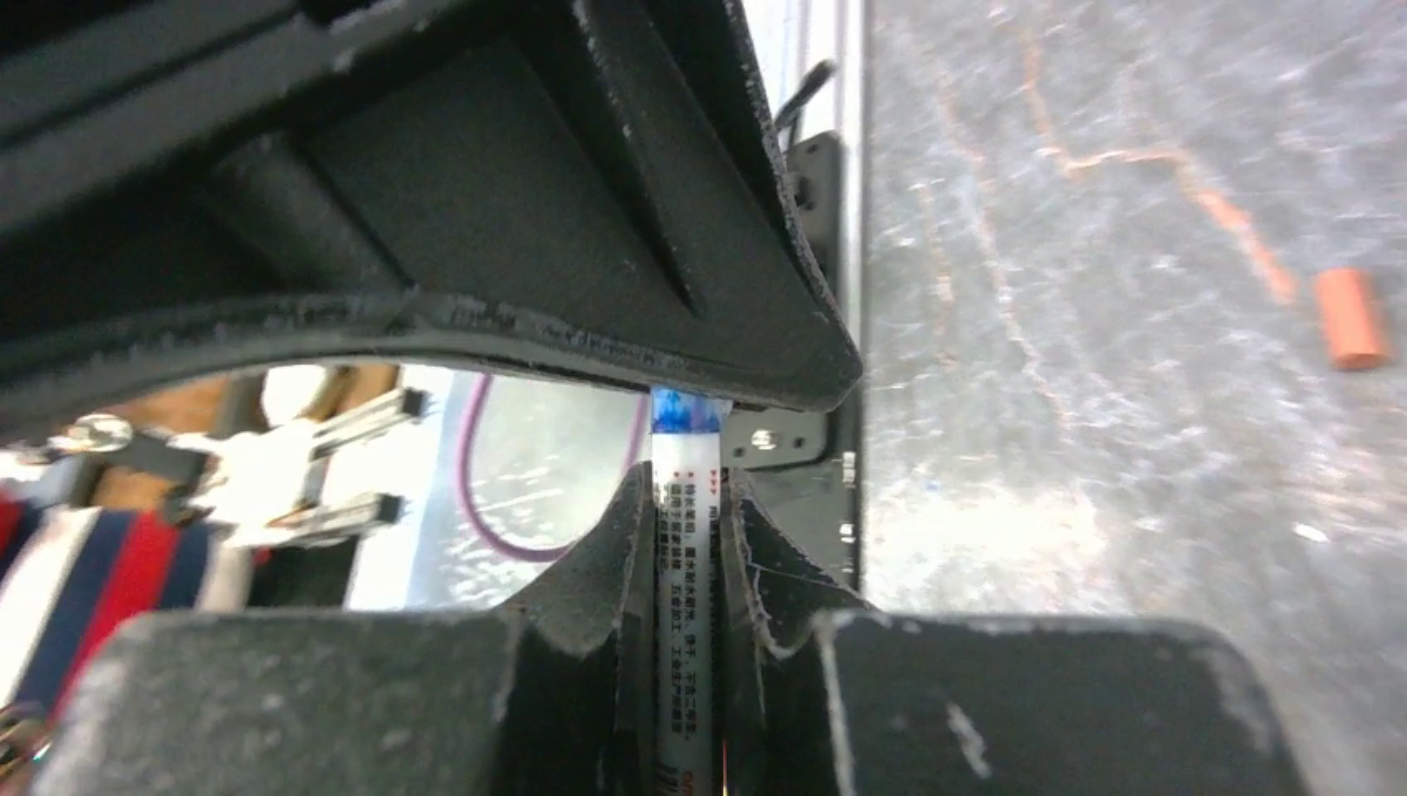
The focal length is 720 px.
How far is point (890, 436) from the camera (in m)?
0.337
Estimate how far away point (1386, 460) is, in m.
0.213
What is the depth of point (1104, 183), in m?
0.299
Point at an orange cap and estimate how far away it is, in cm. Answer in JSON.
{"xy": [1356, 339], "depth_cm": 22.0}
